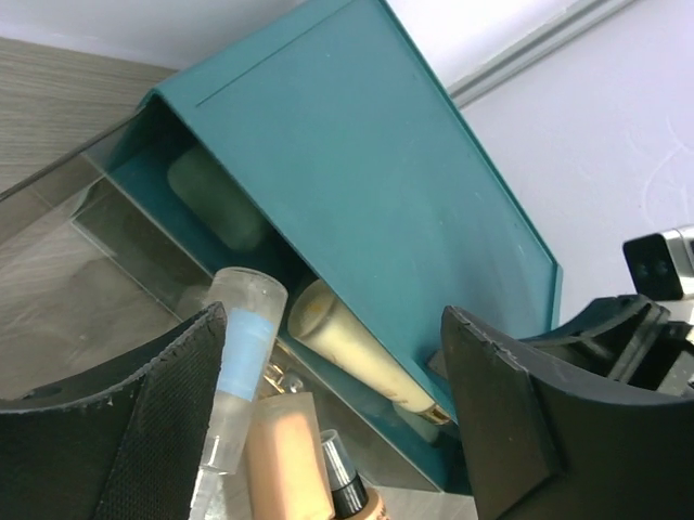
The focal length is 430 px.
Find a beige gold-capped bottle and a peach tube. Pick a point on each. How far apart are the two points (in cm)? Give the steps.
Beige gold-capped bottle: at (363, 356), depth ≈ 25.7 cm
Peach tube: at (285, 456), depth ≈ 21.2 cm
Difference across the image ≈ 5.7 cm
Depth difference = 25.7 - 21.2 = 4.5 cm
Total distance = √(difference across the image² + depth difference²) = √(5.7² + 4.5²) = 7.3 cm
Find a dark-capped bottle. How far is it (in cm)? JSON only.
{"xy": [348, 477], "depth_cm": 23.4}
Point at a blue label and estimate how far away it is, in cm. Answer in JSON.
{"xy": [244, 348], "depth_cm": 19.5}
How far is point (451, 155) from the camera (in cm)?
33.8
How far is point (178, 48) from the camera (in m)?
0.356
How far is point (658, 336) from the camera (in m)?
0.218
